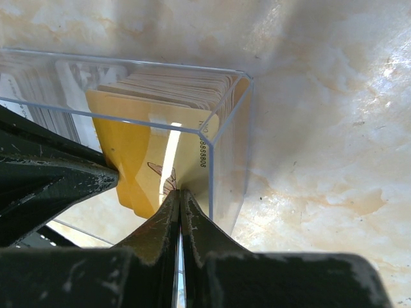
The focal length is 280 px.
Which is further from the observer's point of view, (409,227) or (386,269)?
(386,269)

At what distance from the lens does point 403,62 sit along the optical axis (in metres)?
0.11

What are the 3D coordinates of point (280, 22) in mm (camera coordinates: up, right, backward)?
(57, 32, -121)

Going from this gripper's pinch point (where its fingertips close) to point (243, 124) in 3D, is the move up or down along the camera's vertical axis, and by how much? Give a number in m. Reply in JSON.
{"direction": "up", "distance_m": 0.037}

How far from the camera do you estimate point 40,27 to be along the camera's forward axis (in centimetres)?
17.1

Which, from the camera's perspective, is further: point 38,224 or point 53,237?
point 53,237

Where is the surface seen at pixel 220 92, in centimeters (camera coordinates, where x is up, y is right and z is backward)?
(2.8, 0.7, -12.5)

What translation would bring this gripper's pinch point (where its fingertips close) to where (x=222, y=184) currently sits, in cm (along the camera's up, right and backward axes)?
(0.5, 2.3, -0.6)

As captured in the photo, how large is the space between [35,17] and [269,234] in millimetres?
213

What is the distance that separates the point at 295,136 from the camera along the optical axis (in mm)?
150

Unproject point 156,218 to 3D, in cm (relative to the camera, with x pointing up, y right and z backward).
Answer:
(-2.3, -1.8, -9.9)

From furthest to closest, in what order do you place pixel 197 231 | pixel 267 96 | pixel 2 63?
1. pixel 2 63
2. pixel 267 96
3. pixel 197 231

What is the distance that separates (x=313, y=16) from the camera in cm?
11.6

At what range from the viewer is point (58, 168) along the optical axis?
12.8 cm

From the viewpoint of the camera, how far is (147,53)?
0.503 feet

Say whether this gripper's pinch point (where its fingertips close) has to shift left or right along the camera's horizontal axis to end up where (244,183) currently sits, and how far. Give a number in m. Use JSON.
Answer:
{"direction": "right", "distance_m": 0.038}

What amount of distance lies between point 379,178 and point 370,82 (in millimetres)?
52

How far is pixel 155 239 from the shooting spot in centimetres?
8.1

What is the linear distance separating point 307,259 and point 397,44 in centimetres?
11.4

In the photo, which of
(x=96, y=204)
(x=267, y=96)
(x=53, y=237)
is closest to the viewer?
(x=267, y=96)

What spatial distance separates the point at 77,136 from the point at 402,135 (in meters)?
0.20

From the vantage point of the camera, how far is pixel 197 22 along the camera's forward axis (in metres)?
0.13

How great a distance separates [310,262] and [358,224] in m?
0.16

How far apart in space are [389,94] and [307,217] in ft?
0.29

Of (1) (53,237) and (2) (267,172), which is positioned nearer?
(2) (267,172)

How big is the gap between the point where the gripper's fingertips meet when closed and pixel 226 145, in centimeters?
3.6

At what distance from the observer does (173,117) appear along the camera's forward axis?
12.0 centimetres
